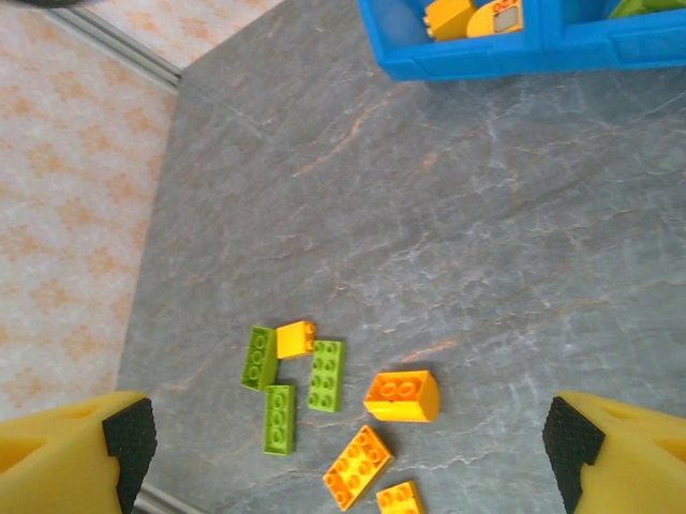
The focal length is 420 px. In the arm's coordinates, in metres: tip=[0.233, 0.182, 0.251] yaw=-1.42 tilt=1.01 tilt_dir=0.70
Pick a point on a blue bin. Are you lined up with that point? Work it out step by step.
Blue bin: pixel (568, 34)
Spot straight below the gripper: (583, 408)
Error right in the image ≈ 0.045 m, after correcting for the viewing angle (in raw pixels, the point is left of the landing spot)
Error up in the image ≈ 0.234 m
Image right, in the arm's axes = (cos(yaw), sin(yaw)) = (cos(-1.42), sin(-1.42)) = (0.150, -0.989)
Image up, in the arm's axes = (-sin(yaw), cos(yaw)) = (0.989, 0.150)
Move = error right × image right + error up × image up = 0.045 × (0.150, -0.989) + 0.234 × (0.989, 0.150) = (0.238, -0.009) m
New position = tip + move = (0.233, 0.182) + (0.238, -0.009) = (0.471, 0.173) m
Distance to move = √(0.238² + (-0.009)²) = 0.238 m
Lined up (within 0.02 m)? 0.238 ≥ 0.02, so no
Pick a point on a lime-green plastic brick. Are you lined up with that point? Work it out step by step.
Lime-green plastic brick: pixel (329, 352)
Spot straight below the gripper: (583, 408)
Error right in the image ≈ -0.203 m
Error up in the image ≈ 0.049 m
Image right, in the arm's axes = (cos(yaw), sin(yaw)) = (cos(-1.42), sin(-1.42)) = (0.150, -0.989)
Image up, in the arm's axes = (-sin(yaw), cos(yaw)) = (0.989, 0.150)
Move = error right × image right + error up × image up = -0.203 × (0.150, -0.989) + 0.049 × (0.989, 0.150) = (0.018, 0.208) m
New position = tip + move = (0.233, 0.182) + (0.018, 0.208) = (0.251, 0.390) m
Distance to move = √(0.018² + 0.208²) = 0.209 m
Lined up (within 0.02 m)? 0.209 ≥ 0.02, so no
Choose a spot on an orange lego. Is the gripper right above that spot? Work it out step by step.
Orange lego: pixel (401, 395)
Spot straight below the gripper: (583, 408)
Error right in the image ≈ -0.118 m
Error up in the image ≈ 0.010 m
Image right, in the arm's axes = (cos(yaw), sin(yaw)) = (cos(-1.42), sin(-1.42)) = (0.150, -0.989)
Image up, in the arm's axes = (-sin(yaw), cos(yaw)) = (0.989, 0.150)
Move = error right × image right + error up × image up = -0.118 × (0.150, -0.989) + 0.010 × (0.989, 0.150) = (-0.008, 0.118) m
New position = tip + move = (0.233, 0.182) + (-0.008, 0.118) = (0.225, 0.300) m
Distance to move = √((-0.008)² + 0.118²) = 0.118 m
Lined up (within 0.02 m)? 0.118 ≥ 0.02, so no
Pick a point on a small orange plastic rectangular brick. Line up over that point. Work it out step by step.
Small orange plastic rectangular brick: pixel (399, 498)
Spot straight below the gripper: (583, 408)
Error right in the image ≈ -0.136 m
Error up in the image ≈ -0.065 m
Image right, in the arm's axes = (cos(yaw), sin(yaw)) = (cos(-1.42), sin(-1.42)) = (0.150, -0.989)
Image up, in the arm's axes = (-sin(yaw), cos(yaw)) = (0.989, 0.150)
Move = error right × image right + error up × image up = -0.136 × (0.150, -0.989) + (-0.065) × (0.989, 0.150) = (-0.085, 0.125) m
New position = tip + move = (0.233, 0.182) + (-0.085, 0.125) = (0.148, 0.307) m
Distance to move = √((-0.085)² + 0.125²) = 0.151 m
Lined up to begin with (within 0.02 m)? 0.151 ≥ 0.02, so no
